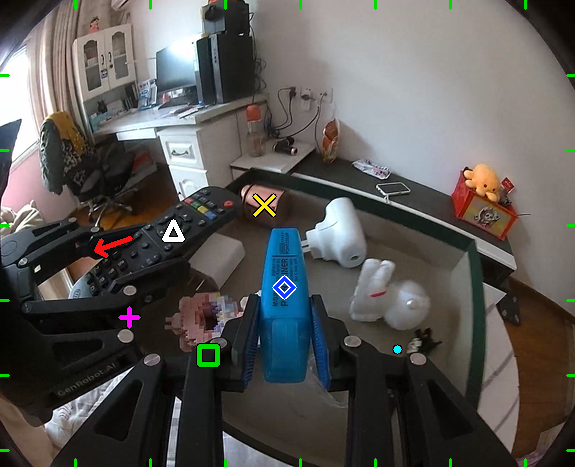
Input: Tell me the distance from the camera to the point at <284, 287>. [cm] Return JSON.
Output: {"result_cm": 11.1}
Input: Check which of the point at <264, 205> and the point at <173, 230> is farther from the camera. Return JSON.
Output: {"result": "point at <264, 205>"}
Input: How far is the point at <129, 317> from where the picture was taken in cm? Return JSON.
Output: {"result_cm": 8.2}
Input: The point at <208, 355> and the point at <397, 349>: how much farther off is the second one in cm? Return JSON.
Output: {"result_cm": 8.7}
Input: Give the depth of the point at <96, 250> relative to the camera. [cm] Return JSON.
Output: {"result_cm": 10.8}
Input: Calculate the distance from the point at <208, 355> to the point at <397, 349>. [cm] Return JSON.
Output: {"result_cm": 15.7}
